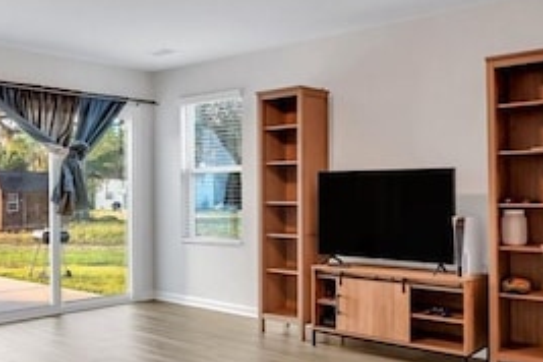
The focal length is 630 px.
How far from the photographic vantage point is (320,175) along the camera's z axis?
17.3 feet

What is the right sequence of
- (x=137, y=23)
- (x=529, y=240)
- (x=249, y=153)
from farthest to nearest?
(x=249, y=153)
(x=137, y=23)
(x=529, y=240)

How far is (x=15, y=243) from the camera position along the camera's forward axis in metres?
6.16

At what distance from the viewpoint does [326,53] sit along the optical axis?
569 centimetres

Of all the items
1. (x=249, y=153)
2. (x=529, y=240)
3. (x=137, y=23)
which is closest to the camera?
(x=529, y=240)

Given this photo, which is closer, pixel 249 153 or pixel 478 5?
pixel 478 5

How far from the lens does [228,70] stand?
6.50 metres

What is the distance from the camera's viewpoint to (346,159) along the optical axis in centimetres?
550

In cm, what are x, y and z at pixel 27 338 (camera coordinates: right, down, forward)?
(-207, 135, 532)

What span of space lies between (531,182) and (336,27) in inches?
82.6

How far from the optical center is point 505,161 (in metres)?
4.42

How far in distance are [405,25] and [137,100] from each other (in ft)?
10.7

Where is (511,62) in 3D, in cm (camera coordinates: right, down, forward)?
(158, -78, 414)

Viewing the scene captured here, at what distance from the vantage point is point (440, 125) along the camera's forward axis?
490 centimetres

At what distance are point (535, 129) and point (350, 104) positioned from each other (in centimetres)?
163

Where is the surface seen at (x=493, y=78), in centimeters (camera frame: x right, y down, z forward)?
(149, -68, 422)

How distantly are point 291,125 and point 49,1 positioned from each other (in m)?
2.20

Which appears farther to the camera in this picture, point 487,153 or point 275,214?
point 275,214

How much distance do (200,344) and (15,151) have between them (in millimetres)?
2734

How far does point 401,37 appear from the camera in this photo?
516 cm

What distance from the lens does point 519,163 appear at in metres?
4.42

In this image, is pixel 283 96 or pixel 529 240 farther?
pixel 283 96

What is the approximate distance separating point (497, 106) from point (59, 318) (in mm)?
4506
